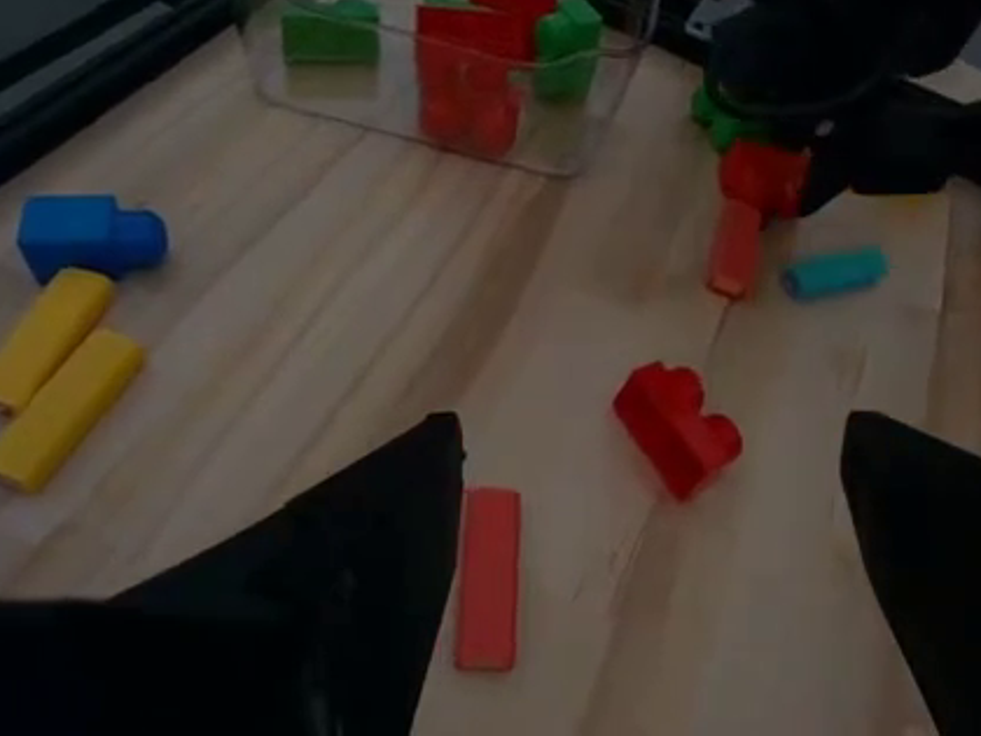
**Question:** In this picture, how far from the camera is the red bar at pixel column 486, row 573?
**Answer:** 32.5 centimeters.

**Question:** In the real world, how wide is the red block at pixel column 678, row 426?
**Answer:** 3.8 centimeters.

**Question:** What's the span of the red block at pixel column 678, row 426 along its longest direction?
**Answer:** 6.3 centimeters.

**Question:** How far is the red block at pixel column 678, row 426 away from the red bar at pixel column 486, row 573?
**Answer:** 11.3 centimeters.

